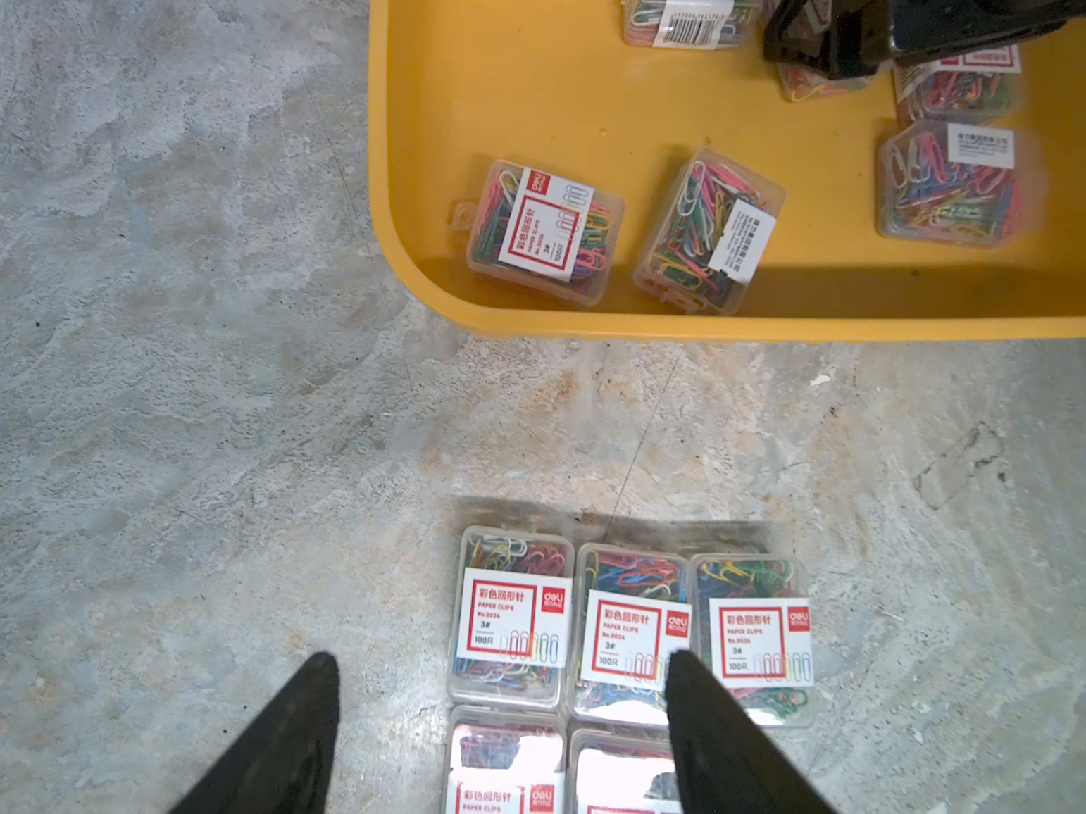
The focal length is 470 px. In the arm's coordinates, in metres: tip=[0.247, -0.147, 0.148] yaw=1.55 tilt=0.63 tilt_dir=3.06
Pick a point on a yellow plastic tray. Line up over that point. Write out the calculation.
Yellow plastic tray: pixel (502, 64)
Where the gripper would land: (489, 565)
Gap right in the image ≈ 0.009 m
Gap up in the image ≈ 0.251 m
Image right, in the arm's axes = (cos(yaw), sin(yaw)) = (cos(1.55), sin(1.55)) = (0.021, 1.000)
Image up, in the arm's axes = (-sin(yaw), cos(yaw)) = (-1.000, 0.021)
Move = gap right * image right + gap up * image up = 0.009 * (0.021, 1.000) + 0.251 * (-1.000, 0.021) = (-0.251, 0.014) m
Goal = tip + move = (0.247, -0.147) + (-0.251, 0.014) = (-0.004, -0.133) m
Length of the move = sqrt((-0.251)^2 + 0.014^2) = 0.251 m
Lined up before moving (within 0.02 m)? 0.251 >= 0.02, so no
